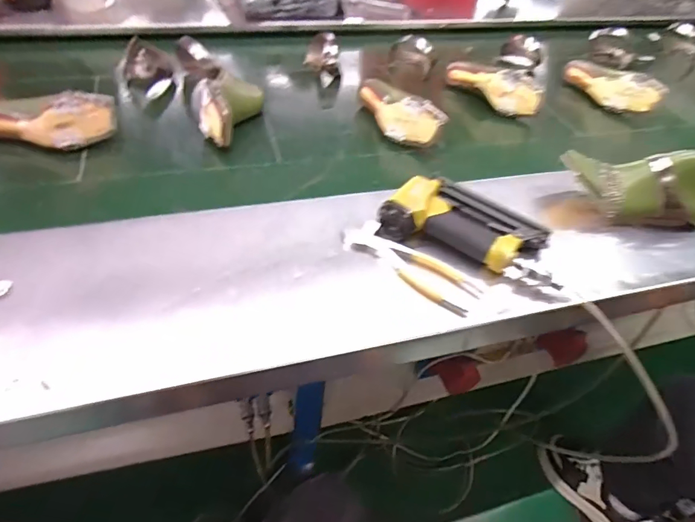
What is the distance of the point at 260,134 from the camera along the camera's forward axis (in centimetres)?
80.9

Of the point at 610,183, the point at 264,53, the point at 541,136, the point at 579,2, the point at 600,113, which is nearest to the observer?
the point at 610,183

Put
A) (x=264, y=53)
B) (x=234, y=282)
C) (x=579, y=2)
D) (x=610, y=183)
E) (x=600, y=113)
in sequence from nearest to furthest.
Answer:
(x=234, y=282) → (x=610, y=183) → (x=600, y=113) → (x=264, y=53) → (x=579, y=2)

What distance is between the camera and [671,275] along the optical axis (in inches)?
23.62

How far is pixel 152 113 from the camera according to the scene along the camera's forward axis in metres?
0.920

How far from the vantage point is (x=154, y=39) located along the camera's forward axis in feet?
2.850

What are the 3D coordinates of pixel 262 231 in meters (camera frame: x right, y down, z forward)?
(-0.109, -0.038, 0.568)

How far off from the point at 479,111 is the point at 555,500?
0.912 meters

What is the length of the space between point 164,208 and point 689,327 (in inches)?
49.07

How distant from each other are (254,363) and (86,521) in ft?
2.449

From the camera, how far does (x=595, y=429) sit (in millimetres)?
1037

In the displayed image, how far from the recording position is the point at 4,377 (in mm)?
396

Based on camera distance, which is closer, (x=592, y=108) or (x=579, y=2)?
(x=592, y=108)

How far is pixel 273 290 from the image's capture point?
51.1cm

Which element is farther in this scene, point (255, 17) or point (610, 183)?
point (255, 17)

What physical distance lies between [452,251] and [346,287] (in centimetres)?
15.4

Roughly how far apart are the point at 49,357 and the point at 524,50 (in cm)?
115.5

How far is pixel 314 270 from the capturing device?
54.0 cm

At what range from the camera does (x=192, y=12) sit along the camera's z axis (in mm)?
1380

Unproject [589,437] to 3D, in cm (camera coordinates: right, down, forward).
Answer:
(56.6, 41.2, 106.1)

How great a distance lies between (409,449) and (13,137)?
1005 mm

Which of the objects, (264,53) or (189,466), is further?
(264,53)

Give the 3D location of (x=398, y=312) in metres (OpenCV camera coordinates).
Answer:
(0.058, 0.059, 0.510)
